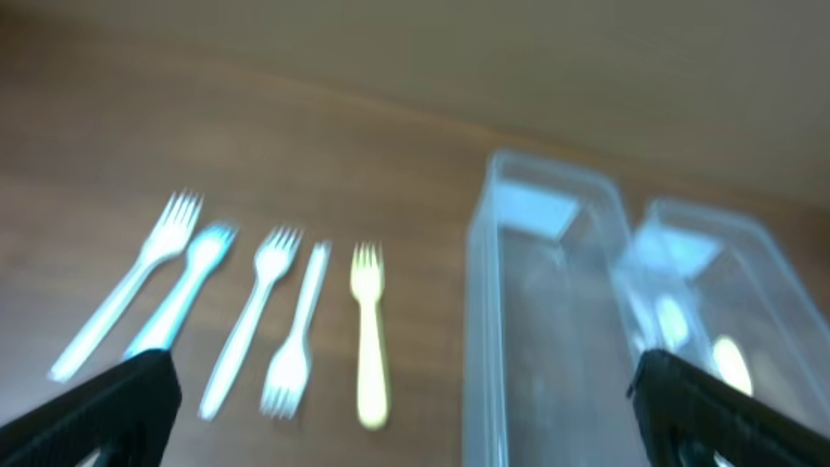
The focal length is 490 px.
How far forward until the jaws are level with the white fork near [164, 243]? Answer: roughly 29.3 centimeters
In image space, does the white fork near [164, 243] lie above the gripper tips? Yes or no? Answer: yes
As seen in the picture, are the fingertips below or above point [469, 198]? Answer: below
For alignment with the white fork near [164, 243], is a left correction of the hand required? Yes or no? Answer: yes
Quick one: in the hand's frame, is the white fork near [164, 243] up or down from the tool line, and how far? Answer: 15.0 centimeters down
